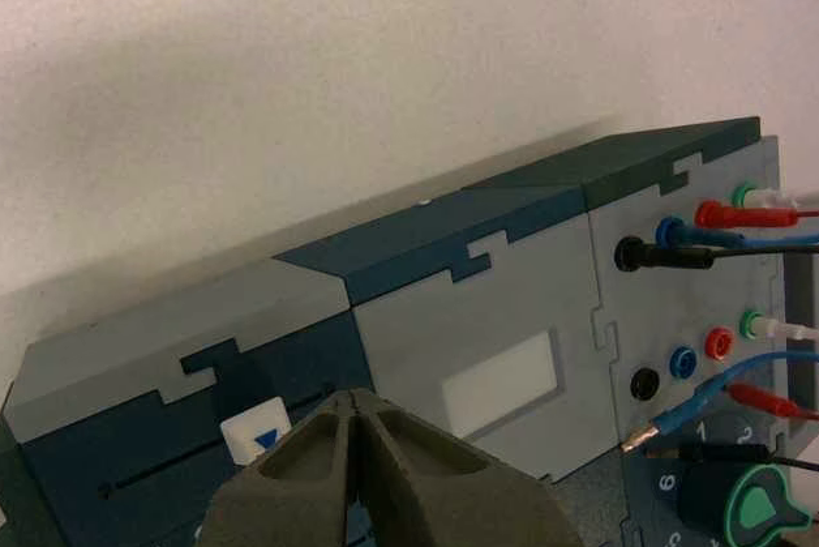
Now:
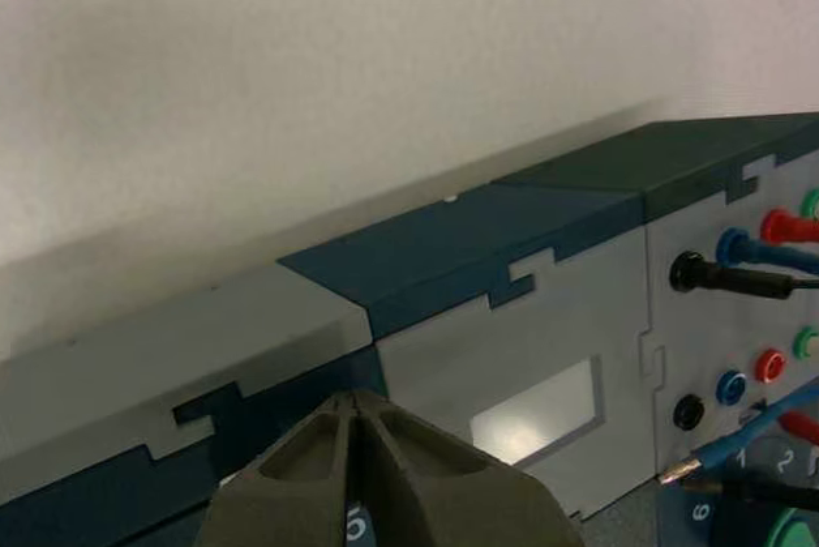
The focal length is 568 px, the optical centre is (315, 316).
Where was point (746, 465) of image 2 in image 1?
[707, 438]
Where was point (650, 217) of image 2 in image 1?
[591, 206]
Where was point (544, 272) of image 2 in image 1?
[499, 251]
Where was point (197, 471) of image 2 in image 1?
[202, 415]
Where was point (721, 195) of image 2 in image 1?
[655, 187]
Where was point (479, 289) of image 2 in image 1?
[442, 264]
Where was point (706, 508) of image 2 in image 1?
[671, 479]
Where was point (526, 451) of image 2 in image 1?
[493, 416]
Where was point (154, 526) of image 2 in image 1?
[165, 464]
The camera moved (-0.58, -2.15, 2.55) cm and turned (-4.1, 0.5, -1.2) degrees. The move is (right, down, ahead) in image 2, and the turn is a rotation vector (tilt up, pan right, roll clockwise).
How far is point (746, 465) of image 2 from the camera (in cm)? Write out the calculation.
Same point in image 1: (707, 438)
Lens distortion: small
Without the rotation = (707, 438) rotated by (4.1, -0.5, 1.2) degrees = (693, 403)
Shift in y = 403 - 465 = -62 px
Pixels from centre = 403 - 316 = 87 px
Depth = (focal length × move down - pixels from centre × move ahead) / shift = (568 × (-2.15) - 87 × 2.55) / (-62) = (-1221.2 - 221.85) / (-62) = -1443.05 / (-62) = 23.3 cm
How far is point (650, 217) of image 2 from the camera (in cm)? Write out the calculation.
Same point in image 1: (591, 206)
Lens distortion: small
Without the rotation = (591, 206) rotated by (4.1, -0.5, 1.2) degrees = (592, 170)
Shift in x = 592 - 650 = -58 px
Pixels from centre = 592 - 315 = 277 px
Depth = (focal length × move right - pixels from centre × move ahead) / shift = (568 × (-0.58) - 277 × 2.55) / (-58) = (-329.44 - 706.35) / (-58) = -1035.79 / (-58) = 17.9 cm
